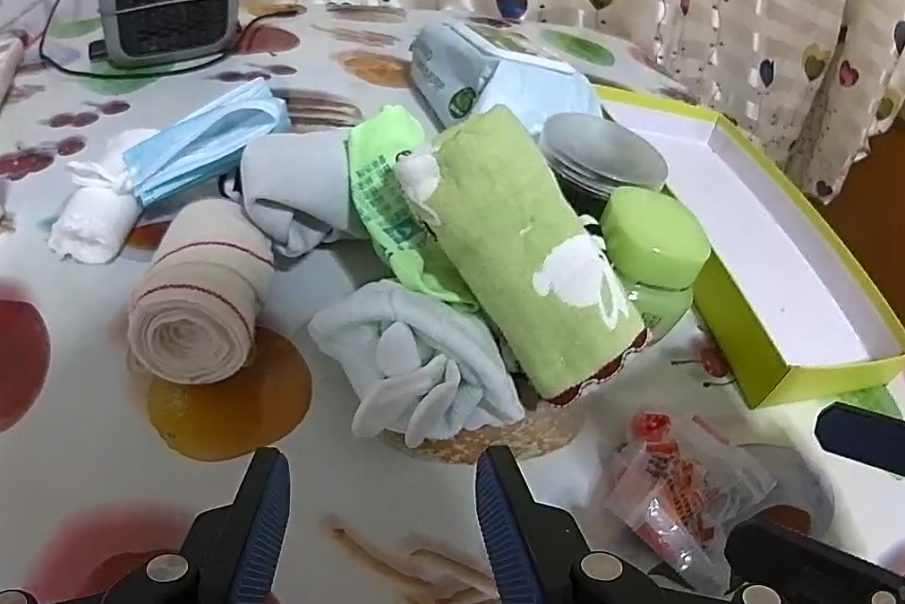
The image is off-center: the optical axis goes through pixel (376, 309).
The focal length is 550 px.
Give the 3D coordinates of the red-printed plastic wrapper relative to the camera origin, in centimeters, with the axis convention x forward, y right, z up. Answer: (17.6, 11.2, -6.0)
